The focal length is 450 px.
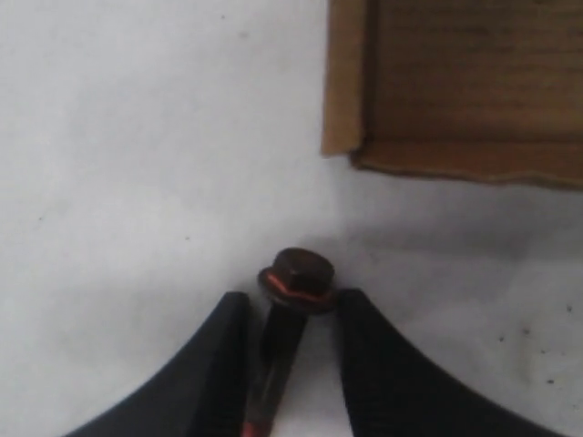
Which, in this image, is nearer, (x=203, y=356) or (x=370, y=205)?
(x=203, y=356)

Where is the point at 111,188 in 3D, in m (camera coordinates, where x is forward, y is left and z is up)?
(0.118, 0.048, 0.003)

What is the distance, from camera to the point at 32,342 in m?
0.128

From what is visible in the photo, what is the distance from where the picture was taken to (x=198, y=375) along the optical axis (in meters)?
0.078

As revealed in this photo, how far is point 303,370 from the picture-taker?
12.4cm

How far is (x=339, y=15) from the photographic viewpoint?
101mm

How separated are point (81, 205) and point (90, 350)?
0.138 ft

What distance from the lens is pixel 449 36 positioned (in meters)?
0.106

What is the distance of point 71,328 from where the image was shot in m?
0.126

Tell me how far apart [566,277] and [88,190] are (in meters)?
0.125

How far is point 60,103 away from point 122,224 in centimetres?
3.4

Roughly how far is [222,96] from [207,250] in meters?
0.040

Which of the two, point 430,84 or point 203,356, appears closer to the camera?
point 203,356

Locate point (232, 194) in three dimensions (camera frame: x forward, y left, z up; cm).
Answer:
(11.6, 1.6, 0.1)

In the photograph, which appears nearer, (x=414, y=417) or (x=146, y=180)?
(x=414, y=417)

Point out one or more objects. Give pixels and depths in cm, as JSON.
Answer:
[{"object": "bolt", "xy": [296, 278], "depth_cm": 10.2}]

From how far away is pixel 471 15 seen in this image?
0.342 feet

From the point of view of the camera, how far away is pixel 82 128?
0.116 metres
